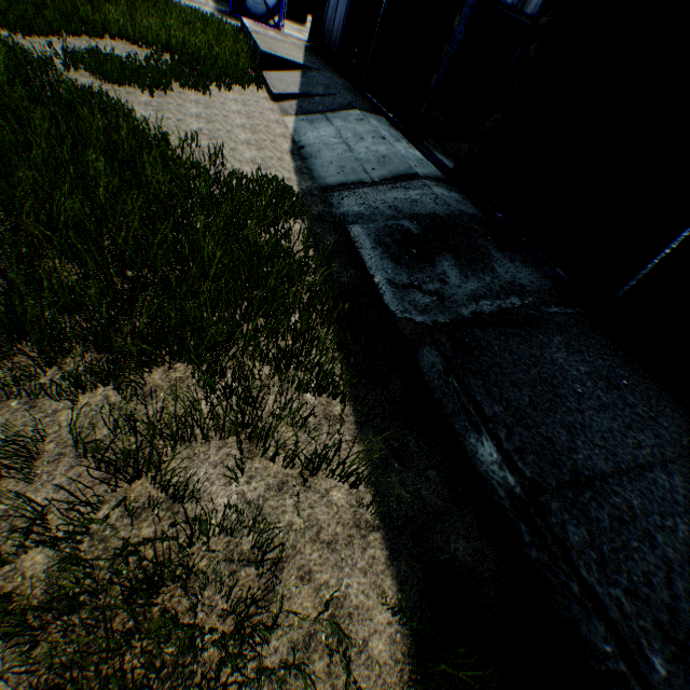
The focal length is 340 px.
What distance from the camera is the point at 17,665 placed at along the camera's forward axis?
5.39 feet

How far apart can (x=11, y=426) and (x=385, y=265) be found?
4514mm

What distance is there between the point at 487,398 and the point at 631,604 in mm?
1665

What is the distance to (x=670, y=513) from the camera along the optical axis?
9.77 feet

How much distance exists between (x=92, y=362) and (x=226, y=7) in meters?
28.6

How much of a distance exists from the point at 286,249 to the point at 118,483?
301 cm

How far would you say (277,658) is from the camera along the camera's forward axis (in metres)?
2.12

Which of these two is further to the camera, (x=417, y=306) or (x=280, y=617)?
(x=417, y=306)

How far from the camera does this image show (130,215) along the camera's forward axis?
3957mm

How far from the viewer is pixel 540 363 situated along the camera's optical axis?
156 inches

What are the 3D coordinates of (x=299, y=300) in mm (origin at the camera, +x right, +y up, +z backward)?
(-545, 532, -4102)

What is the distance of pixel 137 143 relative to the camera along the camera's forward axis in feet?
18.7

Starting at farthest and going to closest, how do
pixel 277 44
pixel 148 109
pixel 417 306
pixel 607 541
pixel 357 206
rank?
pixel 277 44 → pixel 148 109 → pixel 357 206 → pixel 417 306 → pixel 607 541

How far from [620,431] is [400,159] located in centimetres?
710

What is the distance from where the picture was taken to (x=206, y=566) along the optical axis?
7.63 feet

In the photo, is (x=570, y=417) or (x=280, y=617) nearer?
(x=280, y=617)

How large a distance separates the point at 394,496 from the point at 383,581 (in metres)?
0.66

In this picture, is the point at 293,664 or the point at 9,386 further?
the point at 9,386

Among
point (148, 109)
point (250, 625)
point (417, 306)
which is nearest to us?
point (250, 625)

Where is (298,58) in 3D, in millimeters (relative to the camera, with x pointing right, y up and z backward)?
(-1797, 10967, -13219)

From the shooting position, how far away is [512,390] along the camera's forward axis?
11.4 feet

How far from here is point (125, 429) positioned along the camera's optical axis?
2666mm

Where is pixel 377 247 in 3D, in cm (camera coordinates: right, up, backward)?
(53, 159, -561)
